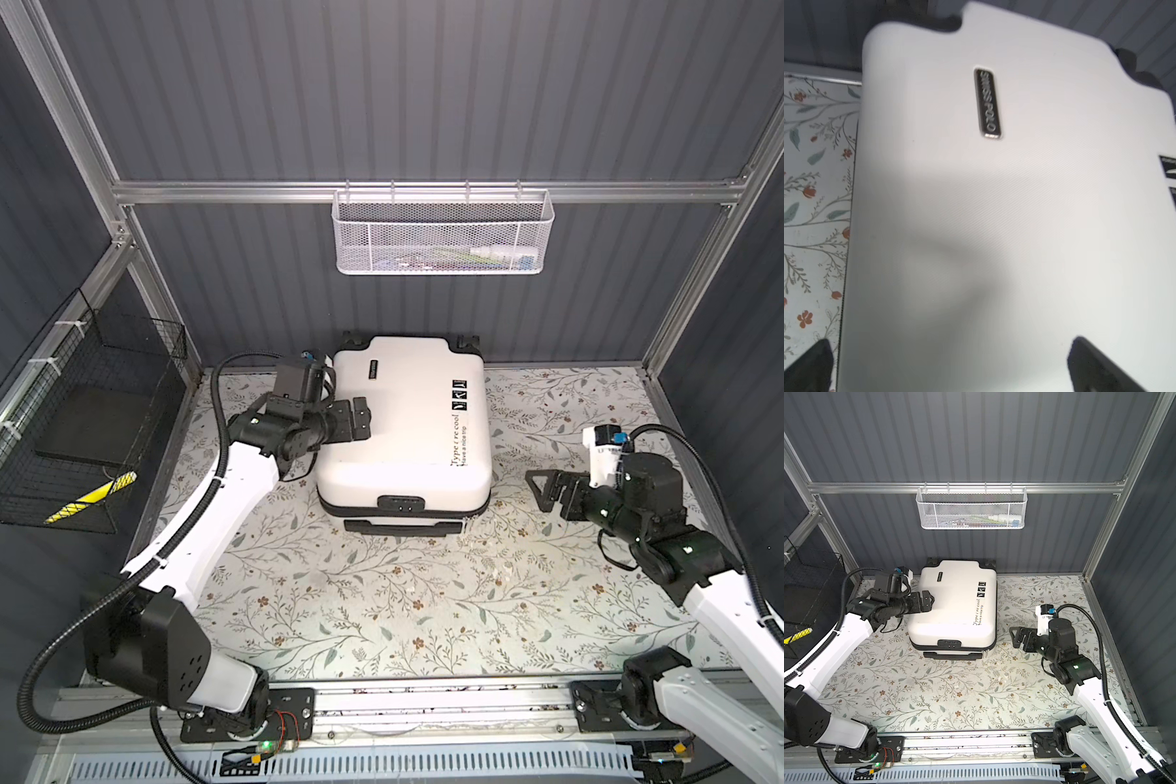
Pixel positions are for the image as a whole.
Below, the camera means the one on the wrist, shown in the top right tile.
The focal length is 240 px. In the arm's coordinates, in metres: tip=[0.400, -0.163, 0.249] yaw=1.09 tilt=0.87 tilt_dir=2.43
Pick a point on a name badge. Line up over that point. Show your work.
Name badge: pixel (987, 102)
Going straight down, the gripper lands at: (935, 346)
Offset right in the picture ≈ 0.032 m
Offset up in the picture ≈ 0.143 m
Picture right, in the arm's axes = (cos(yaw), sin(yaw)) = (cos(1.09), sin(1.09)) = (0.462, 0.887)
Picture up, in the arm's axes = (-sin(yaw), cos(yaw)) = (-0.887, 0.462)
Move = offset right × picture right + offset up × picture up = 0.032 × (0.462, 0.887) + 0.143 × (-0.887, 0.462) = (-0.112, 0.094) m
Target = tip + move = (0.400, -0.163) + (-0.112, 0.094) = (0.288, -0.069) m
Length of the move = √((-0.112)² + 0.094²) = 0.146 m
Lined up already (within 0.02 m)? 0.146 ≥ 0.02, so no
